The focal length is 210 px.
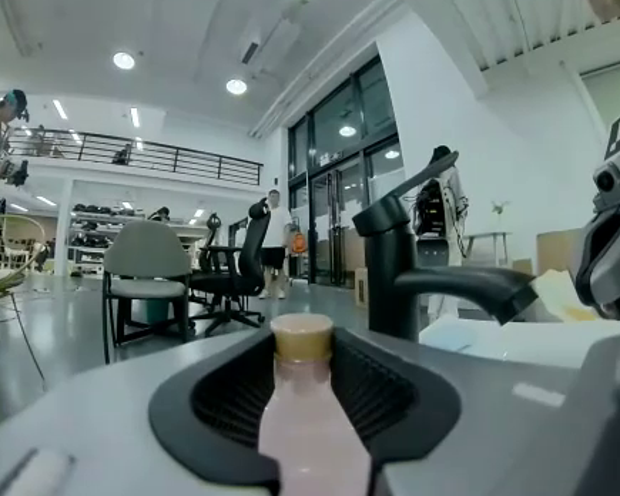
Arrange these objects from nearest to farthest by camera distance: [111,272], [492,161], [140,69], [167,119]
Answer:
[111,272], [492,161], [140,69], [167,119]

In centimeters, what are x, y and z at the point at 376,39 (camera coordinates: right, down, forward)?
(133.0, -399.3, 295.7)

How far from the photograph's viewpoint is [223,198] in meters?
5.800

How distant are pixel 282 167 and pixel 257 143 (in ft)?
5.770

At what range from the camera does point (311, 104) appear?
16.142ft

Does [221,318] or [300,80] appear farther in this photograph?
[300,80]

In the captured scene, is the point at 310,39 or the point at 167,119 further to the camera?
the point at 167,119

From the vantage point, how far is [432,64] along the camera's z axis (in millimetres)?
2261

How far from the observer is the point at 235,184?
5.789m

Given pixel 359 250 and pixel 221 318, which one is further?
pixel 359 250

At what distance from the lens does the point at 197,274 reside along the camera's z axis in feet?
5.490

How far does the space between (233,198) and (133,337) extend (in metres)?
5.276

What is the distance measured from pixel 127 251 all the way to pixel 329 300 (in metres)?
2.707

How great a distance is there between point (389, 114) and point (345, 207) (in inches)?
79.43

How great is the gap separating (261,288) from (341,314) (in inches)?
40.21

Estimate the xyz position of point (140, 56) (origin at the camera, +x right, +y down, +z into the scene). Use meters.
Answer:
(-4.270, -4.688, 3.252)

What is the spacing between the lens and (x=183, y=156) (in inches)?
199.85

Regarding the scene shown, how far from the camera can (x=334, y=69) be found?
3913mm

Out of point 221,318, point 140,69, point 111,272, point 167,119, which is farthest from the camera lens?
point 167,119

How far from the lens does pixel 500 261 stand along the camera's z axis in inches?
67.39

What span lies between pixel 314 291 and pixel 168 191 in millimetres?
4452

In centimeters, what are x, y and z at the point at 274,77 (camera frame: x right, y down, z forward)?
(-97.1, -464.2, 479.4)

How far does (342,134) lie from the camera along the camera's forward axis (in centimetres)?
437.2
